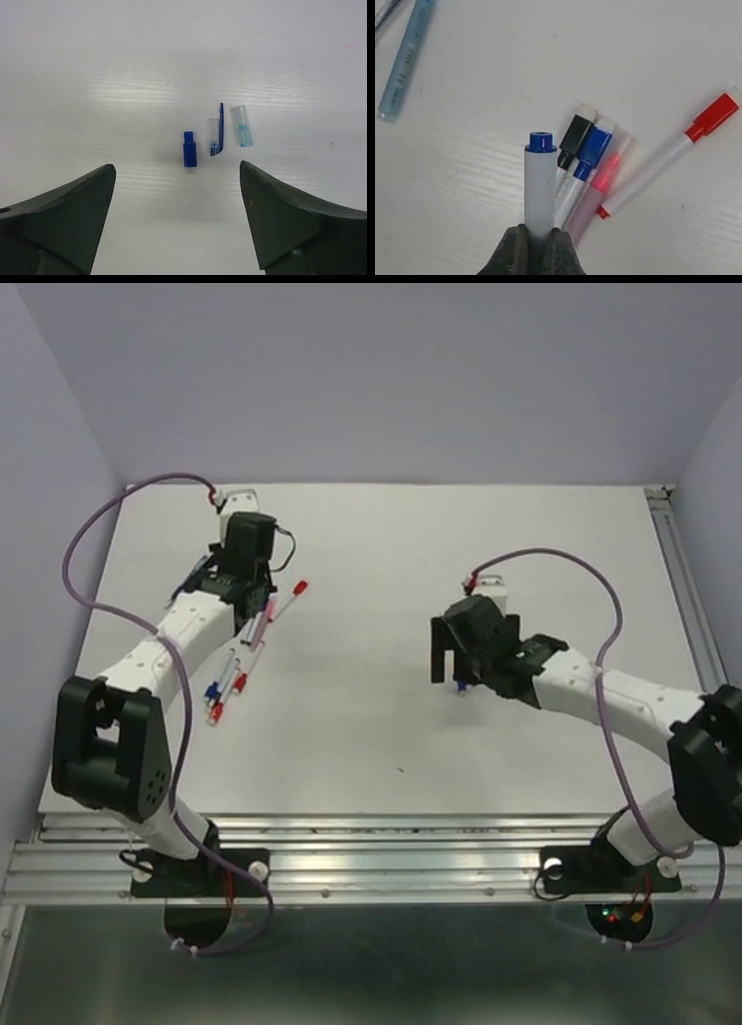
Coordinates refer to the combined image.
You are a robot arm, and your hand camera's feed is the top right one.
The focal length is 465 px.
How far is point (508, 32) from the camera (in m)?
0.295
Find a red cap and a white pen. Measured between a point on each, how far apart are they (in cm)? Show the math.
Red cap: at (714, 116), depth ≈ 27.5 cm
White pen: at (537, 186), depth ≈ 13.6 cm
Difference in the image plane ≈ 10.7 cm
Depth difference = 27.5 − 13.6 = 13.9 cm
Straight-line distance = √(difference in the image plane² + depth difference²) = √(10.7² + 13.9²) = 17.5 cm
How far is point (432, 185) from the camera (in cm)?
29.4
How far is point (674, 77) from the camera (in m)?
0.285
